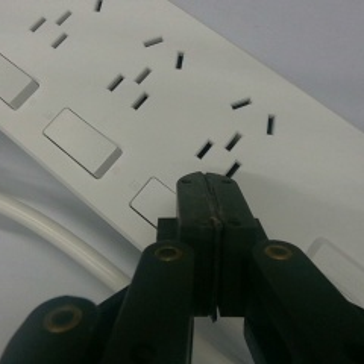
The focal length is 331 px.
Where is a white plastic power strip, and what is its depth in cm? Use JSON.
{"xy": [173, 99], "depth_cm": 12.7}
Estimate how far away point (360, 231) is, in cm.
11.2
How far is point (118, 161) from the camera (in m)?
0.121
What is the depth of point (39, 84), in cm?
13.0
